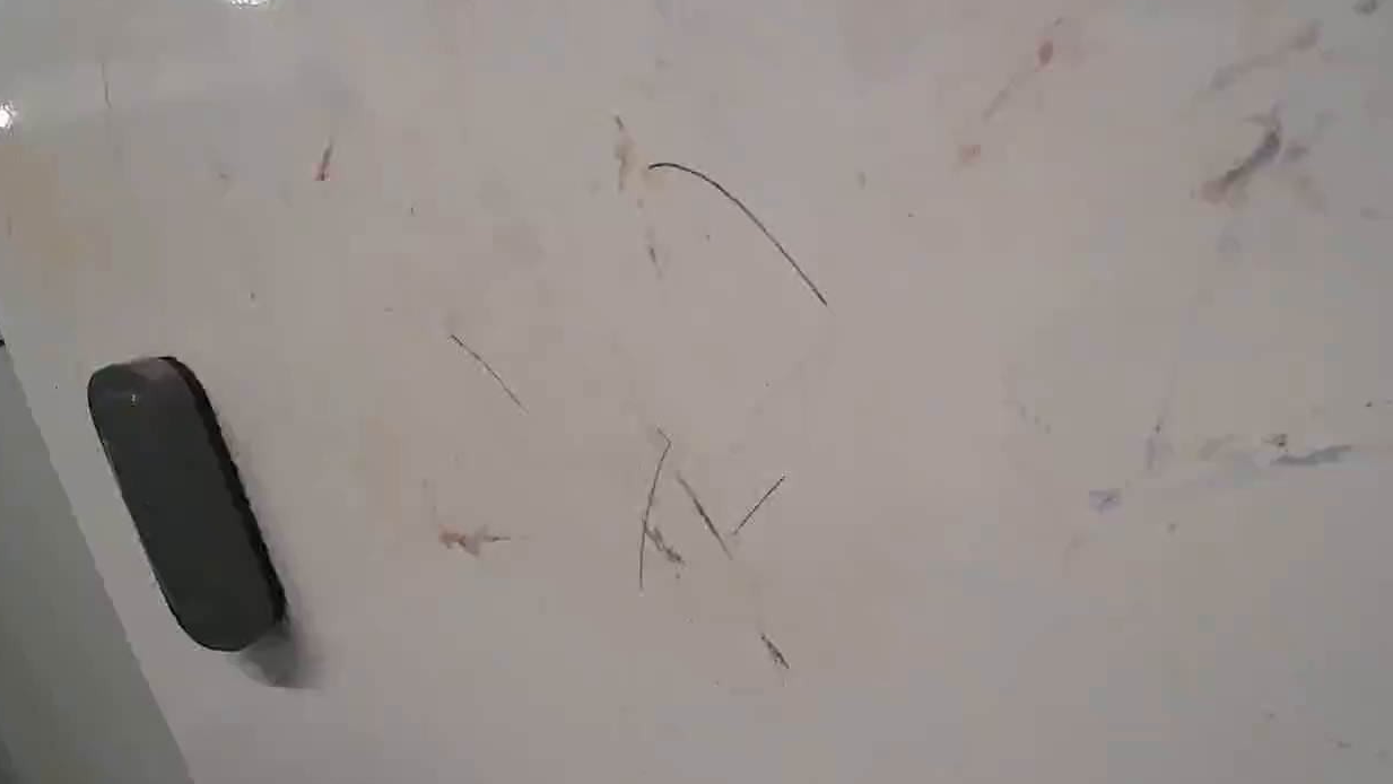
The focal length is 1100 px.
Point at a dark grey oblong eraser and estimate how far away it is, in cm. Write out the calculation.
Location: (148, 406)
Edges: (130, 360), (246, 646)
Span in the image = √((246 - 130)² + (646 - 360)²) = 309 px
Physical span ≈ 12.7 cm
Depth = focal length × physical span / span in the image = 1100 × 12.7 / 309 = 45.2 cm
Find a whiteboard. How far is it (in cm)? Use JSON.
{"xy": [1272, 118], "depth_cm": 20.8}
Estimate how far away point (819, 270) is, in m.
0.272
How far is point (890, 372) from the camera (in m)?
0.274
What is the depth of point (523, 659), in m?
0.392
